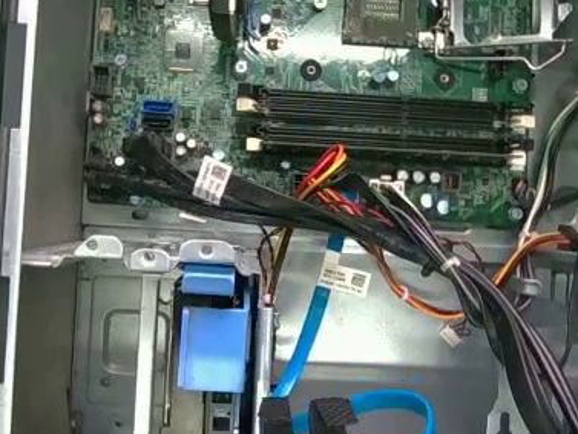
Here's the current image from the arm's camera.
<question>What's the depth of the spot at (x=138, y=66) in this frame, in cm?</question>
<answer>33.0 cm</answer>
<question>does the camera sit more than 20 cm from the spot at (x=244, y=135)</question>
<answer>yep</answer>
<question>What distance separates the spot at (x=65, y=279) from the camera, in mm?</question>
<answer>312 mm</answer>
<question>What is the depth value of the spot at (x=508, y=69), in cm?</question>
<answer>34.4 cm</answer>
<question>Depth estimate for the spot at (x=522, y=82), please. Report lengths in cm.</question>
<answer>34.4 cm</answer>
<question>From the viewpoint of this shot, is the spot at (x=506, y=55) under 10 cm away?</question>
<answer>nope</answer>
